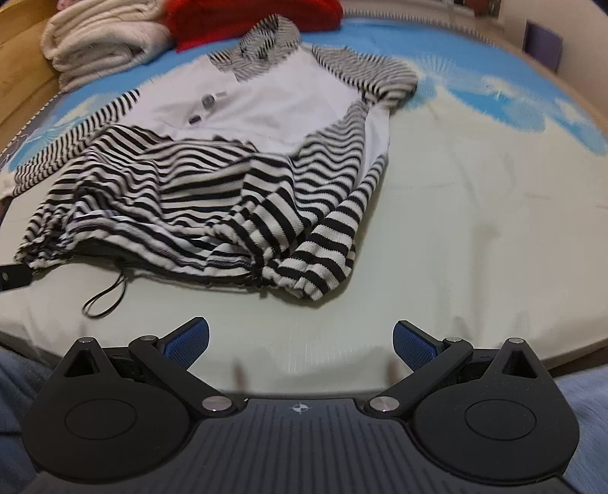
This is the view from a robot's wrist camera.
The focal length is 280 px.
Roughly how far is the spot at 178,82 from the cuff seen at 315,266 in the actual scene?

Around 22.0 inches.

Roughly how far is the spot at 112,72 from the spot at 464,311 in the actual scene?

Around 48.0 inches.

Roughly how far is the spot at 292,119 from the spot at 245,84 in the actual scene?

Around 6.6 inches.

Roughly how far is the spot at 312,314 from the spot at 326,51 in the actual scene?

Around 23.7 inches.

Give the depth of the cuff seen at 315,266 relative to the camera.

Around 8.5 inches.

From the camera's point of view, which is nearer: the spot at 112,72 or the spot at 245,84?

The spot at 245,84.

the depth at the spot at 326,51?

Around 20.9 inches.

